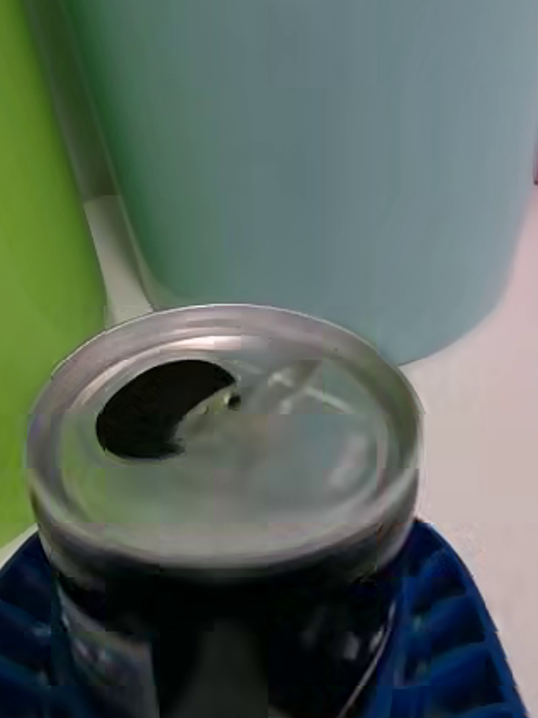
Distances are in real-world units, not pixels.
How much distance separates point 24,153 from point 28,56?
0.075 ft

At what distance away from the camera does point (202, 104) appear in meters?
0.159

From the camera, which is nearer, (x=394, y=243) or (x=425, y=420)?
(x=394, y=243)

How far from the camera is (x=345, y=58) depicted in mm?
145

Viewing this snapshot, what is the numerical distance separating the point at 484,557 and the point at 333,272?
0.087 m

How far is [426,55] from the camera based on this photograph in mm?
148

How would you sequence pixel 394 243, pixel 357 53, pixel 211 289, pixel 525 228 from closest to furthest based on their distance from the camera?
pixel 357 53, pixel 394 243, pixel 211 289, pixel 525 228

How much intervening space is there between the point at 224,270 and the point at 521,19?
103 millimetres

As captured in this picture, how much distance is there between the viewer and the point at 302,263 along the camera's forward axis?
0.631ft

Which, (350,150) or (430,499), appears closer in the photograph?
(350,150)

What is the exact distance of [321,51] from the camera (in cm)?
14.3

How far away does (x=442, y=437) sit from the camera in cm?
21.1

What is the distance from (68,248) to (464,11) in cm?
11.4

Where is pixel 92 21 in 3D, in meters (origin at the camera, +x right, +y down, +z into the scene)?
(-0.044, -0.085, 0.160)

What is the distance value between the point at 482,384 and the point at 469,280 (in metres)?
0.035

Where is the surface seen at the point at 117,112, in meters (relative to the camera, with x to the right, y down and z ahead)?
(-0.042, -0.069, 0.180)

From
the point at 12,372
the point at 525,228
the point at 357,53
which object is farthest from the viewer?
the point at 525,228

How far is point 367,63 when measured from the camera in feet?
0.480

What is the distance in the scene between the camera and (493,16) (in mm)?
147

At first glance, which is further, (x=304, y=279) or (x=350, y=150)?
(x=304, y=279)

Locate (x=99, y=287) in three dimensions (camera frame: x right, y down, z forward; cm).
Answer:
(-5.3, -2.3, 20.6)

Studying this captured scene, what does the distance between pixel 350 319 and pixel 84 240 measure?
0.277 feet

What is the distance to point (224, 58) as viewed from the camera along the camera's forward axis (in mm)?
148
